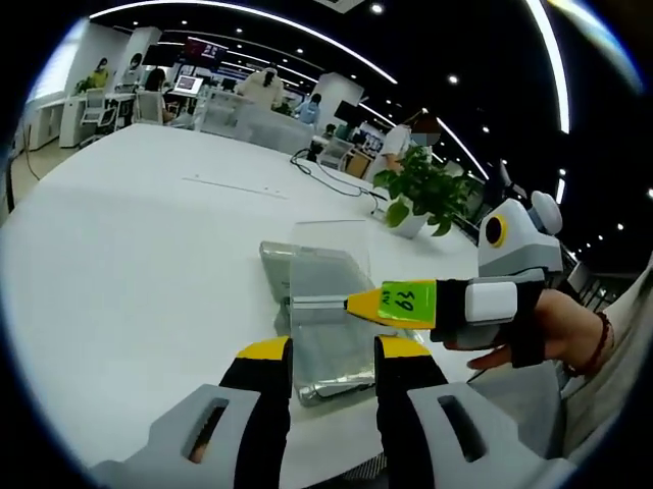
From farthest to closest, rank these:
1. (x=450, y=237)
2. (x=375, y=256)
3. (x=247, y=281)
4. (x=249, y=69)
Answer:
(x=249, y=69), (x=450, y=237), (x=375, y=256), (x=247, y=281)

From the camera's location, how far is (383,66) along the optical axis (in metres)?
3.420

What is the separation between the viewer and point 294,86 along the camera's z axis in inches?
192.13

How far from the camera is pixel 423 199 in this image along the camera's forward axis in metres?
0.658

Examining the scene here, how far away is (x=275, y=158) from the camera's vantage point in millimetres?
895

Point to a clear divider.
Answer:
[329,250]

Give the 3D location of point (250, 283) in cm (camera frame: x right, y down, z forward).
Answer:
(-11.1, 5.5, 27.6)

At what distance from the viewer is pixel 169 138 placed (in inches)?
23.61

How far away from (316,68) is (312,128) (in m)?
5.471

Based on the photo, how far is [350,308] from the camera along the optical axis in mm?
121

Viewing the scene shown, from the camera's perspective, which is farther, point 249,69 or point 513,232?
point 249,69

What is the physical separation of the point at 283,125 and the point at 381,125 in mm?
5235

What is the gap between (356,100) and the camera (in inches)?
191.43

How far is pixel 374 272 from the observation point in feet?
1.476

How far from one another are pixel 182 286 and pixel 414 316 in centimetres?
25.2

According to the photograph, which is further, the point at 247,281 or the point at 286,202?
the point at 286,202

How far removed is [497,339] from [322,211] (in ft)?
1.796

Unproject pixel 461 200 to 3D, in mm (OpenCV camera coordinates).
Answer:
(449, -150, 638)
